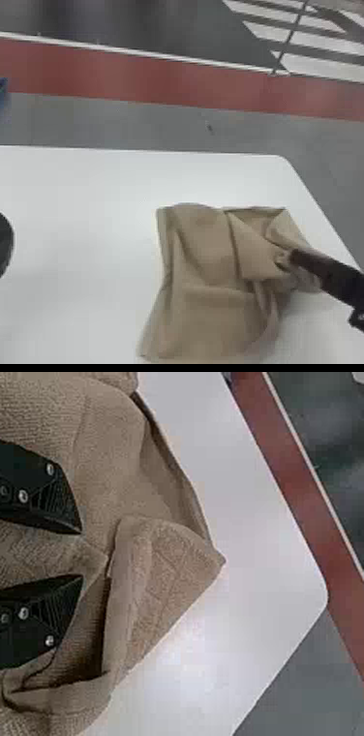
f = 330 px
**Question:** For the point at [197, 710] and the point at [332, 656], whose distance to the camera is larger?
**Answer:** The point at [332, 656]

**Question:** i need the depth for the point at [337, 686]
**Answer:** 1.98 metres

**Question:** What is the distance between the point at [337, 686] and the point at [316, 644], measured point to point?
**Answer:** 0.29 metres

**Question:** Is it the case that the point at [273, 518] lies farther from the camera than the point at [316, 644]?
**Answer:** Nope

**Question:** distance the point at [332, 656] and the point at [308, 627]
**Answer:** 1.90 metres

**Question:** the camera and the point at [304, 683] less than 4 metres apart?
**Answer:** Yep

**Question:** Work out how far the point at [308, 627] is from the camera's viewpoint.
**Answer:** 0.44 metres

